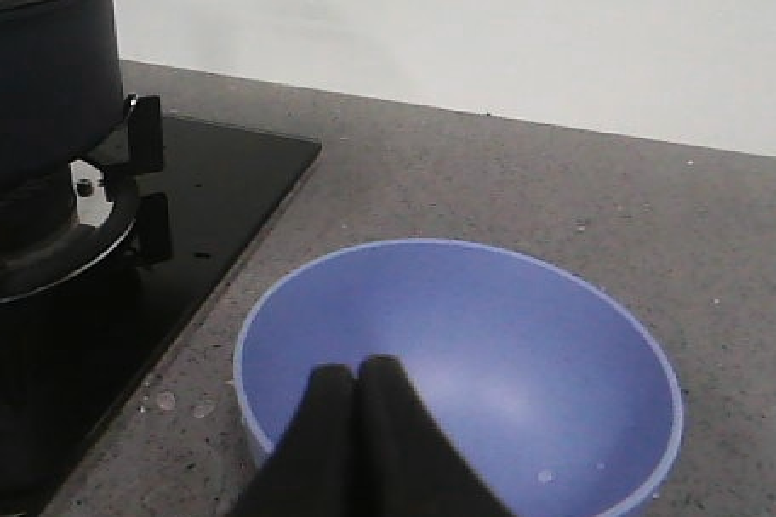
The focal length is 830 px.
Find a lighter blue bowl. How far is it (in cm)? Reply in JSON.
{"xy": [548, 385], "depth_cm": 33.3}
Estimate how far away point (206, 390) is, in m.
0.37
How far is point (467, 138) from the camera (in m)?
0.60
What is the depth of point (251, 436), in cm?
25.7
